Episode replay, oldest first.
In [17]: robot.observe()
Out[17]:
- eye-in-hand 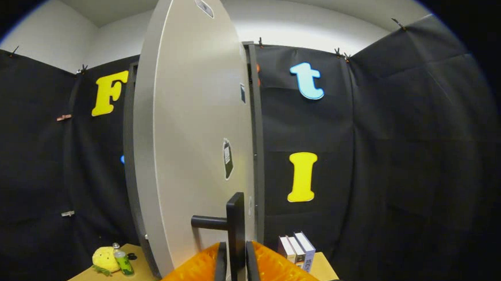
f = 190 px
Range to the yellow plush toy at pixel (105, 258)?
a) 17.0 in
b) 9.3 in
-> a
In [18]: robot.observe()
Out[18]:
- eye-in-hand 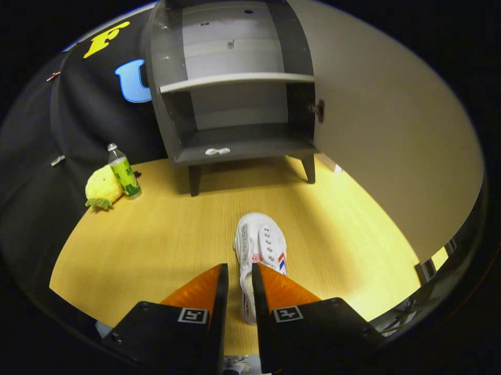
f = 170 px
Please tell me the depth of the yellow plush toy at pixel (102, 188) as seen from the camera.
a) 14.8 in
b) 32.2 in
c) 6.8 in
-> a
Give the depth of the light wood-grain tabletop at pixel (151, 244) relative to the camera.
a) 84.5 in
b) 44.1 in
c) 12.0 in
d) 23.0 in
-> c
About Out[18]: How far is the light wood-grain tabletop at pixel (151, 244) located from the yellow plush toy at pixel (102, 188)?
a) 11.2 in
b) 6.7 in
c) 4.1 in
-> a
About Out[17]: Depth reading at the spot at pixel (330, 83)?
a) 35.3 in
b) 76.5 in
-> a
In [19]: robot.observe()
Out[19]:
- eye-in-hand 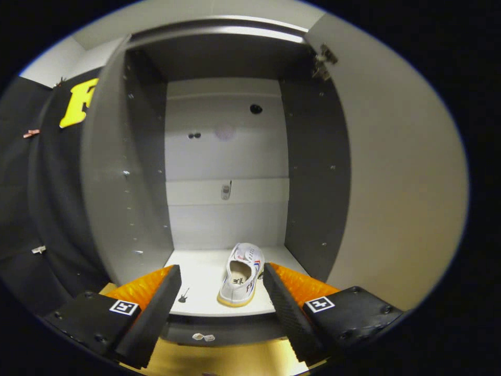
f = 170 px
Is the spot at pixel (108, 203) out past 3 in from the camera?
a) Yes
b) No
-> a
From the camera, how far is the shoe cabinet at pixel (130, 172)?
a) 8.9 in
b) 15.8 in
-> a
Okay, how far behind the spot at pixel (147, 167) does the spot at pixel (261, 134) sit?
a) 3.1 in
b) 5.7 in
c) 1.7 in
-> b
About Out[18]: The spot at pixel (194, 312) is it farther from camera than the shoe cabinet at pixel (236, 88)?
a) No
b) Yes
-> a
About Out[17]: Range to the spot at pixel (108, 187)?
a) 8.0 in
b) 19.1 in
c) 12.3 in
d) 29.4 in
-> d
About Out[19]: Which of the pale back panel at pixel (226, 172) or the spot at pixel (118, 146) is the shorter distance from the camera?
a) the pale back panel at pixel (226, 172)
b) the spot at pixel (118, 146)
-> b
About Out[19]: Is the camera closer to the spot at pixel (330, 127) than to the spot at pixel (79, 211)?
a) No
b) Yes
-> b
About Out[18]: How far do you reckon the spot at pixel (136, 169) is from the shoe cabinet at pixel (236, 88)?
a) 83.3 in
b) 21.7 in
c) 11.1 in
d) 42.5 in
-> b
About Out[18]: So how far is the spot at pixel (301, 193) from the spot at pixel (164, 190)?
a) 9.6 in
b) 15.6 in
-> b
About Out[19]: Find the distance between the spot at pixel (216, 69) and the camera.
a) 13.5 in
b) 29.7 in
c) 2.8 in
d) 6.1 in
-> a
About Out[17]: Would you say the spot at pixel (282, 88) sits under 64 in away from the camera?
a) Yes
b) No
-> a
